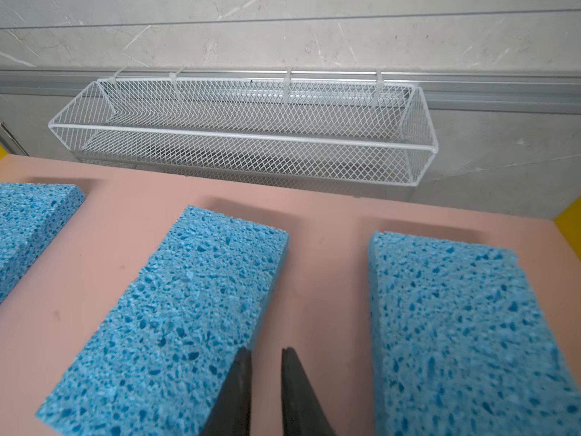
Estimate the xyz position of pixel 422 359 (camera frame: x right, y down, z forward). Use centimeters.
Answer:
(5.7, 5.8, 11.3)

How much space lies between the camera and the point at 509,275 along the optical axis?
14.0cm

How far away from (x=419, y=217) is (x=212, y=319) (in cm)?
15.3

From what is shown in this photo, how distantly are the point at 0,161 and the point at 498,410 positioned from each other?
0.418 m

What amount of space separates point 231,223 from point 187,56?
281 millimetres

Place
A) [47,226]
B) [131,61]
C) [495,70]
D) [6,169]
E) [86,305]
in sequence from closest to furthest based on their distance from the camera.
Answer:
[86,305], [47,226], [6,169], [495,70], [131,61]

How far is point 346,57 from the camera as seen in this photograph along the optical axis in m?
0.301

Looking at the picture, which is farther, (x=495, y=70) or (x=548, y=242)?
(x=495, y=70)

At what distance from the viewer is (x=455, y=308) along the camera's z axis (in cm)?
12.8

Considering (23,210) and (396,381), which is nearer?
(396,381)

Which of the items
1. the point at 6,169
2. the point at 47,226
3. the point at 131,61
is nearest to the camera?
the point at 47,226

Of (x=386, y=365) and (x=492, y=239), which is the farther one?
(x=492, y=239)

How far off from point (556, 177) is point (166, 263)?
502 millimetres

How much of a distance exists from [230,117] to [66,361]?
0.308 m

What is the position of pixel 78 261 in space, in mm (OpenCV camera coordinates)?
(-146, 28, 154)

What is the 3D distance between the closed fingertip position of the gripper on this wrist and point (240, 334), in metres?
0.025

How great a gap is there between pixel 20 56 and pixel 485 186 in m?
0.743

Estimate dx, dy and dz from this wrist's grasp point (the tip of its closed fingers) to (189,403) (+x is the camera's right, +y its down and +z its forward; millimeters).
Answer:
(-31, 21, 3)

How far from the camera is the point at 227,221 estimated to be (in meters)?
0.160

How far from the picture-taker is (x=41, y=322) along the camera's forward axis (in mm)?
129

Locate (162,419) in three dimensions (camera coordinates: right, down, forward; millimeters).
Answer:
(-52, 75, 93)

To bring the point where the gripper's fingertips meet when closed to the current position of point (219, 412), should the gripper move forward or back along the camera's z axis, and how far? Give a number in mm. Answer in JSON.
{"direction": "back", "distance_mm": 31}

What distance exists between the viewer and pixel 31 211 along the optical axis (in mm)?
163

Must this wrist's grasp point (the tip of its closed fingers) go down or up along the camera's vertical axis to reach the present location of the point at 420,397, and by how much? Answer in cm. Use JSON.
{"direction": "down", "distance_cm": 1.7}

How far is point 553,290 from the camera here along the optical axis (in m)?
0.152

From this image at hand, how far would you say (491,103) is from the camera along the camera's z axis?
296mm

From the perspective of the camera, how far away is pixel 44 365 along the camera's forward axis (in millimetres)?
116
